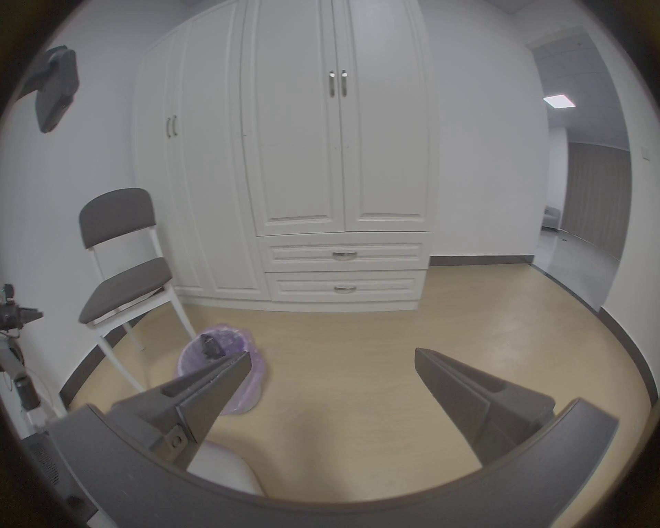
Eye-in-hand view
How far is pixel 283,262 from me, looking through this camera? 0.822 m
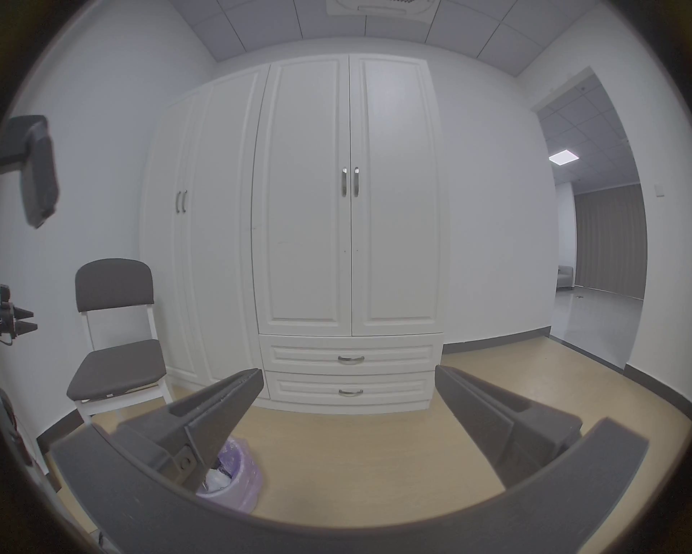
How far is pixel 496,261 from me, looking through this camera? 1.225 m
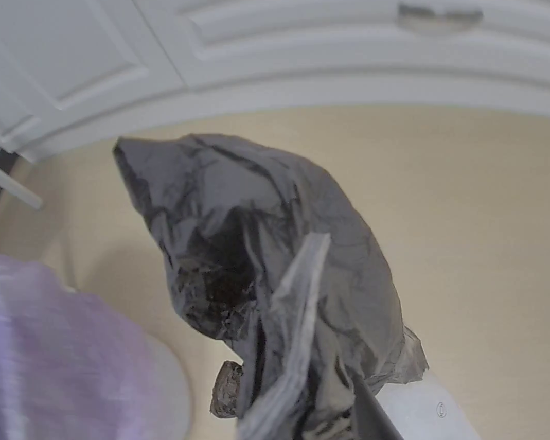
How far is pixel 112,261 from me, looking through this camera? 0.441 m
